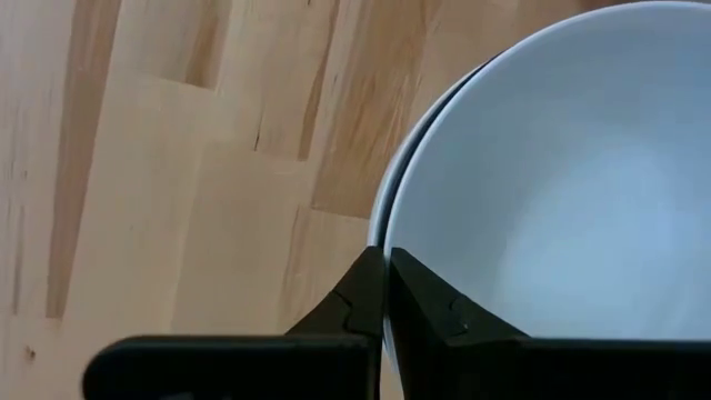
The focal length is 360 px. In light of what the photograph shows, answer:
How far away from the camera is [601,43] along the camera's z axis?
10.6cm

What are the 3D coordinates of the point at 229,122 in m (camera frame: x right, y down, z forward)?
(-0.057, -0.036, 0.160)

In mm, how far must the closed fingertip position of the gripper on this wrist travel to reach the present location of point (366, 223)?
66

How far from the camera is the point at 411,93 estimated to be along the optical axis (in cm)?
17.2

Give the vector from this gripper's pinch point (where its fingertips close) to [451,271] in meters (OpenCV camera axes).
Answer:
(0.021, 0.004, 0.010)

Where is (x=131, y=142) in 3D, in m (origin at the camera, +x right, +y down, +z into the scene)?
(-0.098, -0.026, 0.154)

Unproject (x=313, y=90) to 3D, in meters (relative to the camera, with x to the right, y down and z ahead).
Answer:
(-0.020, -0.052, 0.165)

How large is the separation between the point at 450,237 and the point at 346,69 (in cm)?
9.5

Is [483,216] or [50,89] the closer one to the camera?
[483,216]

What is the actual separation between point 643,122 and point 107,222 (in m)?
0.211

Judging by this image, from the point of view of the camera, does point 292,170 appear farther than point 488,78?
Yes

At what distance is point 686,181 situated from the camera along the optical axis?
12.3 cm

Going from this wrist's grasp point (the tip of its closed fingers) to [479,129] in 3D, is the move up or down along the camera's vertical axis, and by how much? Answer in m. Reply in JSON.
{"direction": "up", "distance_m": 0.042}

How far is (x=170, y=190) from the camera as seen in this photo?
0.158 m

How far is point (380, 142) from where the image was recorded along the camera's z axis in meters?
0.172

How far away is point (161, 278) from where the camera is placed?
161mm

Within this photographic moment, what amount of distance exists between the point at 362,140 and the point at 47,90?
0.134 meters

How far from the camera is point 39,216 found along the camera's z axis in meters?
0.151

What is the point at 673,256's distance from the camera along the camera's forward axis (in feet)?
0.423

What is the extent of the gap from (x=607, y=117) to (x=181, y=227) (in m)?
0.171

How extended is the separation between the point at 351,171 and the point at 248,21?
0.265 feet

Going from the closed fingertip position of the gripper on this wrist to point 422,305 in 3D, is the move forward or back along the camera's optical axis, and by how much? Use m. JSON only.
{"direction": "back", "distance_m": 0.039}

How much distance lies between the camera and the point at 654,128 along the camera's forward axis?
0.119 meters

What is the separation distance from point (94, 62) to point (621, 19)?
0.192m

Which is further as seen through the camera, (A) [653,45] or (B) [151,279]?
(B) [151,279]
